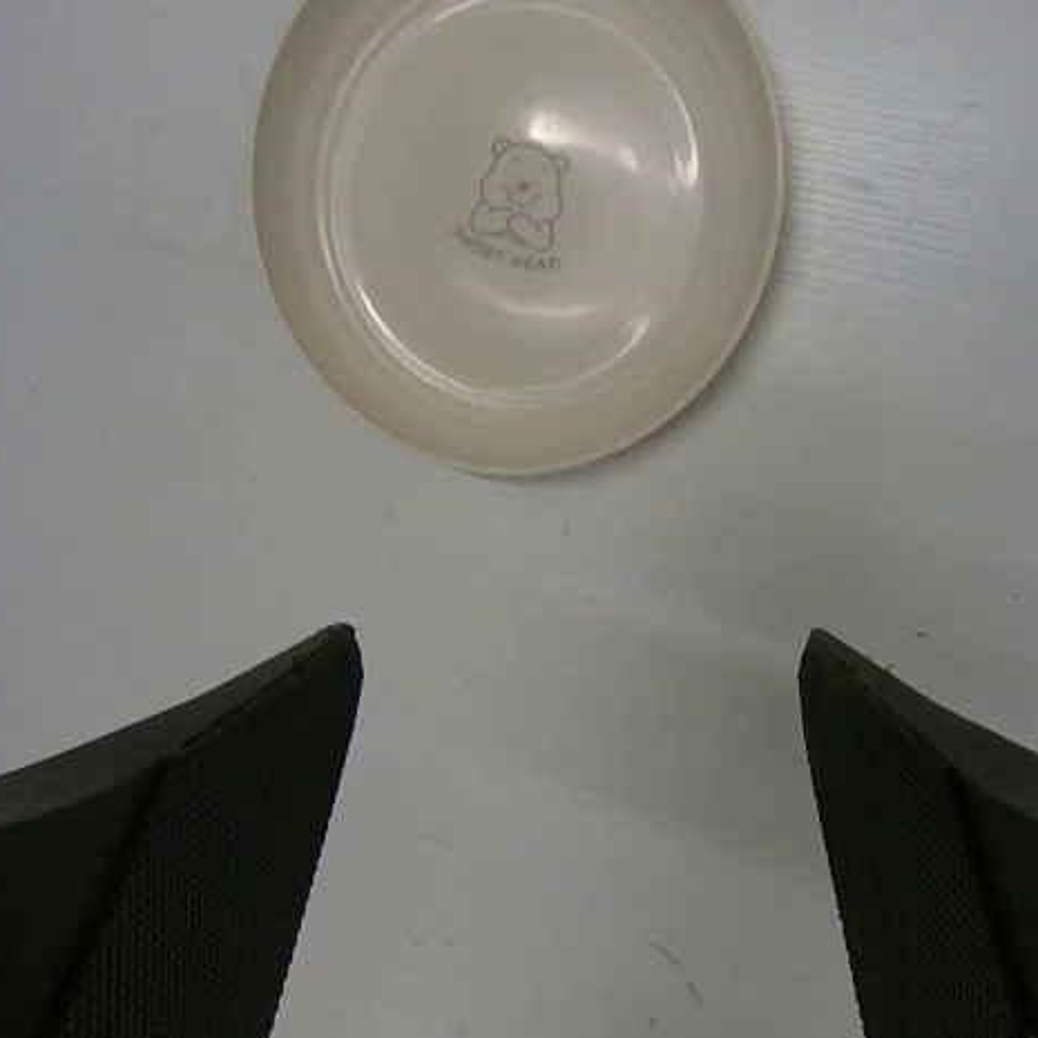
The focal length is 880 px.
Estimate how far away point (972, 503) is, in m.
0.316
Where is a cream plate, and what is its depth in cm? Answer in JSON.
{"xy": [516, 199], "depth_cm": 32.8}
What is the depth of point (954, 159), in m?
0.294
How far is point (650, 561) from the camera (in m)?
0.348
